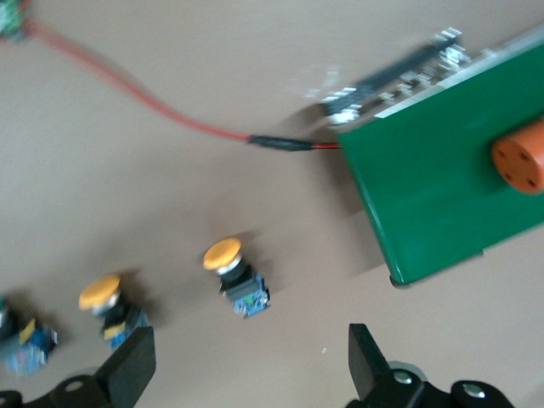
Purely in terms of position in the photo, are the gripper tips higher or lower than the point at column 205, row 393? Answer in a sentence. In the photo, the gripper tips appear higher than the point at column 205, row 393.
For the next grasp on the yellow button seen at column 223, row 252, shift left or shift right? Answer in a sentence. To line up with the yellow button seen at column 223, row 252, the gripper must shift left.
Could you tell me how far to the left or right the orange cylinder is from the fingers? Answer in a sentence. The left/right gap between the gripper fingers and the orange cylinder measures 18.3 cm to the right.
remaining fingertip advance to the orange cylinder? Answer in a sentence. The approach depth from the fingertips to the orange cylinder is about 7.5 cm.
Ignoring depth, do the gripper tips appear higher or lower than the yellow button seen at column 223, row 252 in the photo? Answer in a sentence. In the photo, the gripper tips appear lower than the yellow button seen at column 223, row 252.
